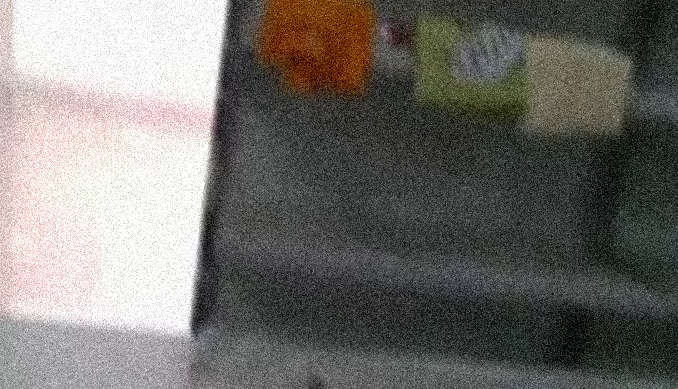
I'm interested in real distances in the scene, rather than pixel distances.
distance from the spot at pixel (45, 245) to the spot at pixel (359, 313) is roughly 0.88 meters
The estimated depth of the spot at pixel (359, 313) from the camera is 1.44 meters.
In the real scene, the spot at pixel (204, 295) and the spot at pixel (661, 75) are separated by 1.15 meters, point to point.
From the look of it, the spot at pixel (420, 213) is 1.46 meters from the camera.
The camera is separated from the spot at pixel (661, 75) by 1.43 meters.
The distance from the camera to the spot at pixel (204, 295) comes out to 1.36 meters.
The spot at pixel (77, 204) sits 1.53 meters from the camera.
